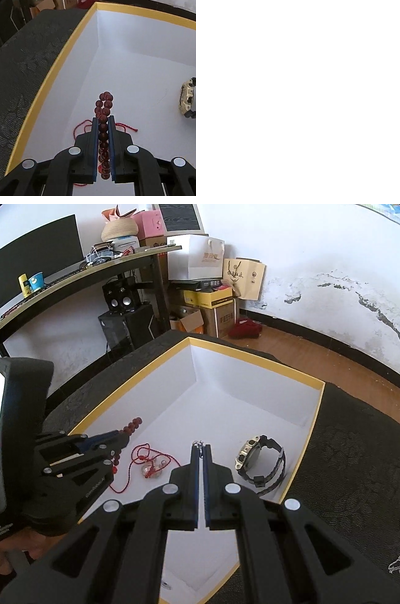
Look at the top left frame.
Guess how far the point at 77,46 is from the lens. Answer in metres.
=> Estimated at 0.194m.
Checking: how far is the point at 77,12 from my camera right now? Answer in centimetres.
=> 41.1cm or so.
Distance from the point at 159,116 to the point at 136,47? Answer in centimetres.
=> Somewhere around 14.6cm.
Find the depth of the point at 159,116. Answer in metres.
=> Its depth is about 0.228m.
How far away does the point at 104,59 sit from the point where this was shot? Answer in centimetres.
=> The depth is 29.3cm.
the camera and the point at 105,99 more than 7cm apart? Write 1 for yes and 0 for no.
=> 1
